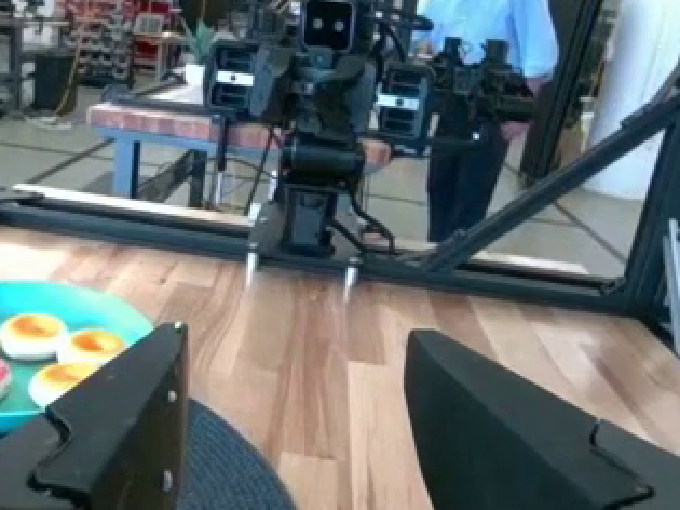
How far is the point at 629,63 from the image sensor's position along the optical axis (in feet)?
12.954

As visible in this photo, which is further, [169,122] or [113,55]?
[113,55]

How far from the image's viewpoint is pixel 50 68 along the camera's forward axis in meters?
4.299

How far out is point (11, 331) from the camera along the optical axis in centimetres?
48.2

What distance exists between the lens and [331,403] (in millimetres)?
520

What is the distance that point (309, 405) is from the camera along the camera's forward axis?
51.1cm

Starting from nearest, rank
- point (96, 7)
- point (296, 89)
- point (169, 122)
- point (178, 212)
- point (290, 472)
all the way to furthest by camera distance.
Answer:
point (290, 472) → point (296, 89) → point (178, 212) → point (169, 122) → point (96, 7)

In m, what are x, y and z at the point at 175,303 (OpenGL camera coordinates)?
(-0.155, -0.046, -0.646)

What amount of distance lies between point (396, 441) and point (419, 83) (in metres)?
0.285

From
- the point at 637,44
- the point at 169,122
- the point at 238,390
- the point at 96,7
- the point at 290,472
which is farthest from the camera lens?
the point at 96,7

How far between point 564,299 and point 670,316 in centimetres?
11.2

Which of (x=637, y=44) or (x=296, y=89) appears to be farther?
(x=637, y=44)

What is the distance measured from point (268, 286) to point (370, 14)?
28.8cm

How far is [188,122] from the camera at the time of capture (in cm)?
165.7

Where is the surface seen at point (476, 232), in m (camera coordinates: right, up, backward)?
(0.146, 0.025, -0.793)

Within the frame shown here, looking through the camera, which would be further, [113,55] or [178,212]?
[113,55]

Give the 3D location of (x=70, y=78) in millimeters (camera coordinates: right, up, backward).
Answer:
(-1754, 1146, -4343)

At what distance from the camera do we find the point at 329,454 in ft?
1.492

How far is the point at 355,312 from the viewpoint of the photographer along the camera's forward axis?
2.292 ft

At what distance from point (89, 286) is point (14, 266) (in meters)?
0.085

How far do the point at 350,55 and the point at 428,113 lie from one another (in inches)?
3.37

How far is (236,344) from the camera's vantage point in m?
0.583

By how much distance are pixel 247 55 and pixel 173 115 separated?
111.6 centimetres
